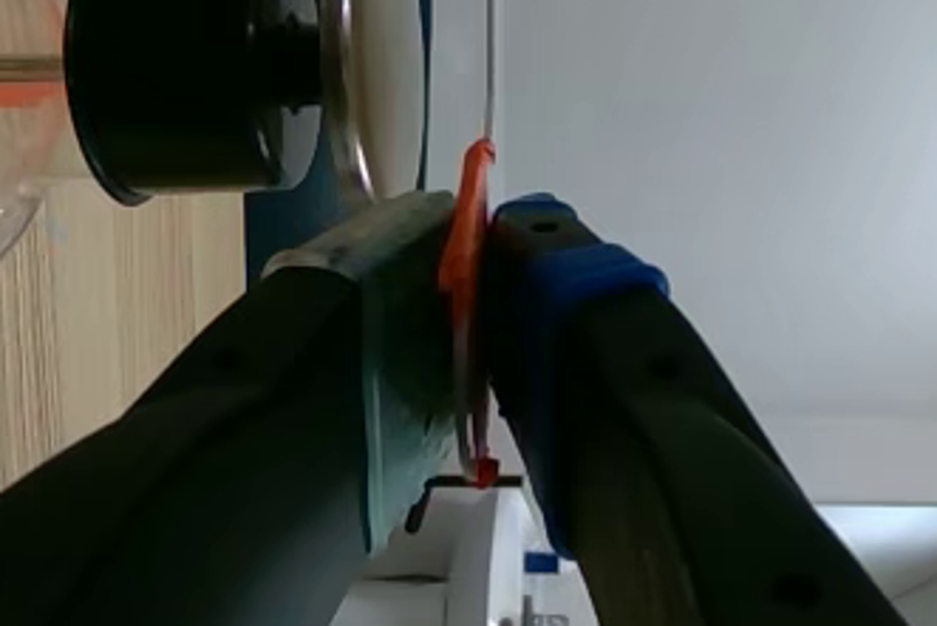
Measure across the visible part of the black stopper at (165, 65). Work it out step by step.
Real size ~ 3.3 cm
Endpoints: (66, 65), (318, 65)
Apparent size = 318 - 66 = 252 px
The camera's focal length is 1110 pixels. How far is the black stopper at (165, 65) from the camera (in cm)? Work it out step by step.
Depth = focal length * real size / apparent size = 1110 * 3.3 / 252 = 14.5 cm
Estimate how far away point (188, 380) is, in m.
0.087
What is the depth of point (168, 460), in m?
0.075
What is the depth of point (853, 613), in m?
0.065
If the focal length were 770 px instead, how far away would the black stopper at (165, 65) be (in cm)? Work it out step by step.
Depth = focal length * real size / apparent size = 770 * 3.3 / 252 = 10.1 cm
